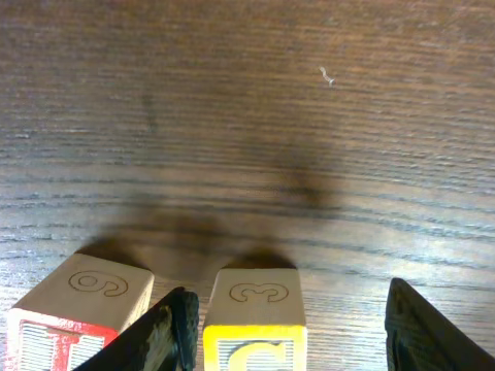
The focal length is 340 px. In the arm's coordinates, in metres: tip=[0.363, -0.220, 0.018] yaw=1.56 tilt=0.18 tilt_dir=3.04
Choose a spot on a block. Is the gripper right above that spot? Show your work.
Block: pixel (86, 303)
Where the gripper would land: (276, 285)
Error right in the picture ≈ -0.058 m
Error up in the picture ≈ -0.005 m
Picture right, in the arm's axes = (cos(yaw), sin(yaw)) = (cos(1.56), sin(1.56)) = (0.011, 1.000)
Picture up, in the arm's axes = (-sin(yaw), cos(yaw)) = (-1.000, 0.011)
Move = error right × picture right + error up × picture up = -0.058 × (0.011, 1.000) + (-0.005) × (-1.000, 0.011) = (0.004, -0.058) m
Target = tip + move = (0.363, -0.220) + (0.004, -0.058) = (0.367, -0.278) m
Length of the move = √(0.004² + (-0.058)²) = 0.058 m
Lined up (within 0.02 m)? 0.058 ≥ 0.02, so no
